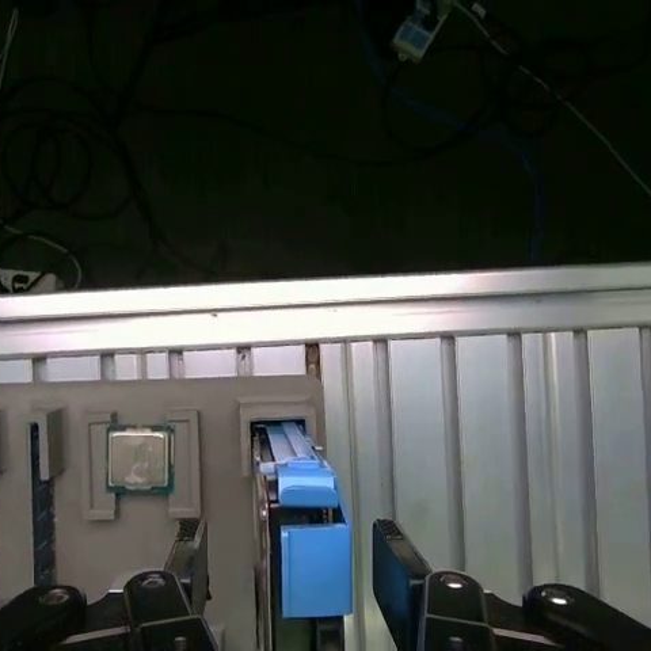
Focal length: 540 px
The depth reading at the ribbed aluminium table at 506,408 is 31.5cm.
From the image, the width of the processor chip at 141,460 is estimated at 3.6cm.
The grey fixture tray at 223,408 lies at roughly 30.6cm from the camera.
